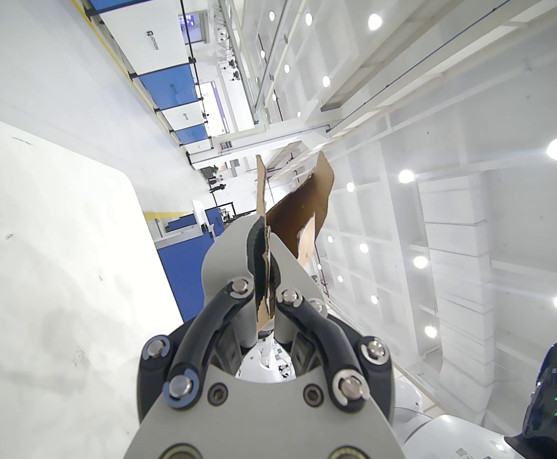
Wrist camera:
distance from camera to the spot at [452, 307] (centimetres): 439
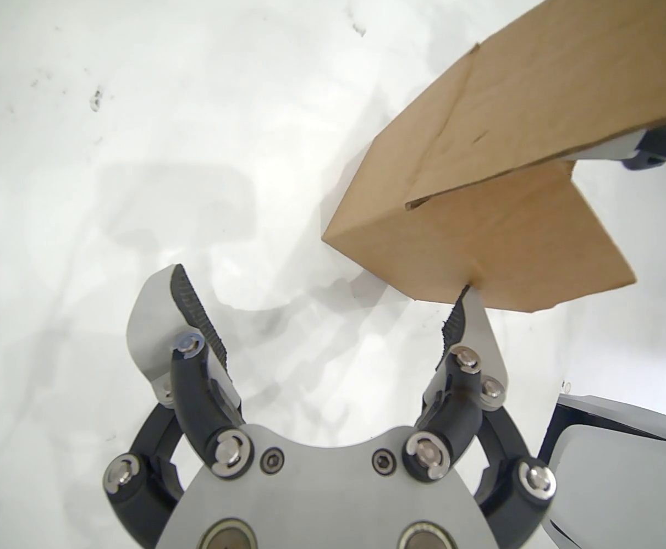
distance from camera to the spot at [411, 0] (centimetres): 18
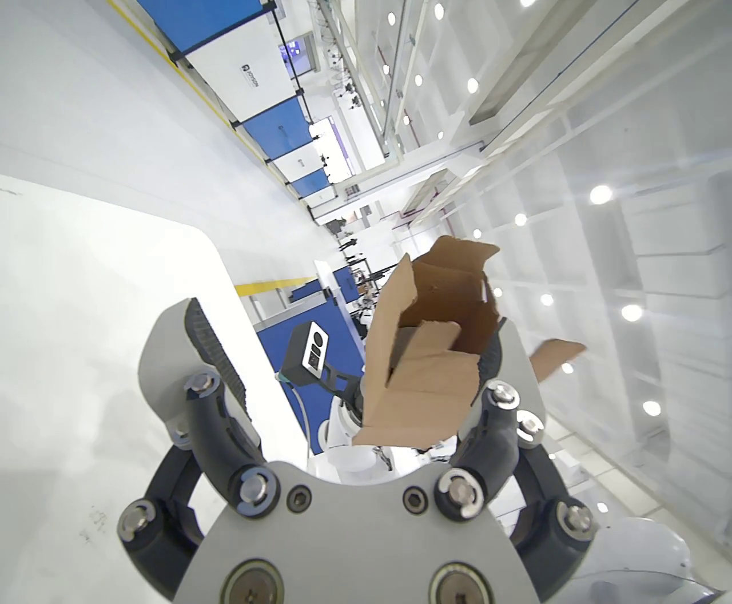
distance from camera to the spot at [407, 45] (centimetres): 474
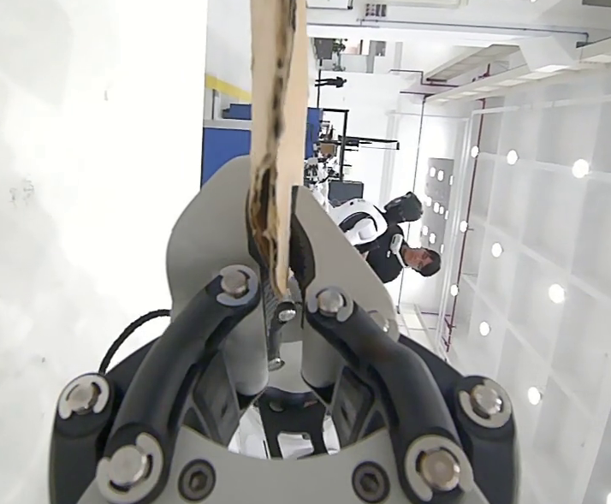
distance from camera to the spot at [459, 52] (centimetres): 684
